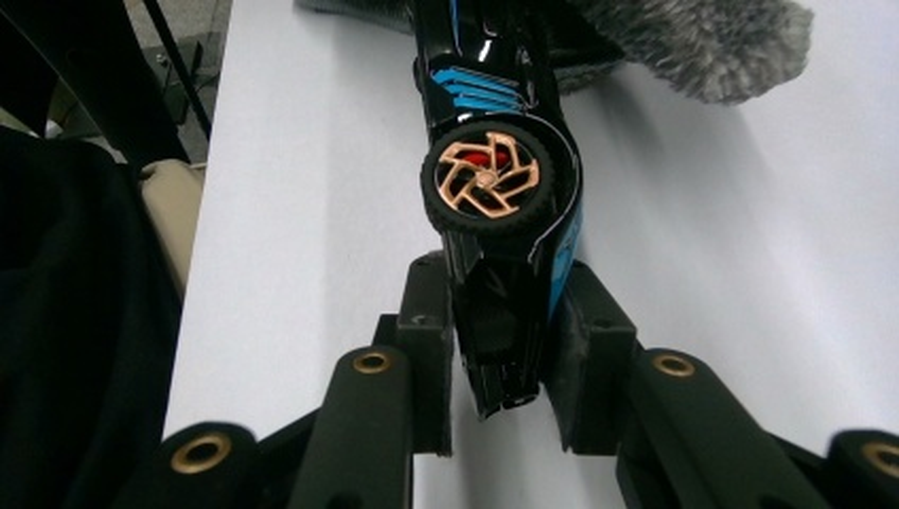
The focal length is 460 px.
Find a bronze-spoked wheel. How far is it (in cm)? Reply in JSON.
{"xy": [488, 174], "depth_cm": 7.3}
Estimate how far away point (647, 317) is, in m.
0.130
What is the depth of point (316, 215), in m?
0.156
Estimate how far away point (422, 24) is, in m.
0.086
